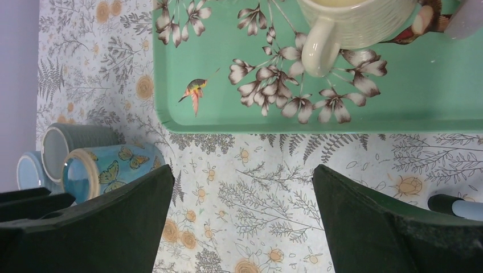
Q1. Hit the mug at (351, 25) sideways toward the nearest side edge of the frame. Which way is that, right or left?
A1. right

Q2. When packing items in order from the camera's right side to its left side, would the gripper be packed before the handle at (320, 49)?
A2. no

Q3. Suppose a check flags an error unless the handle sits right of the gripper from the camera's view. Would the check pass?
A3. yes

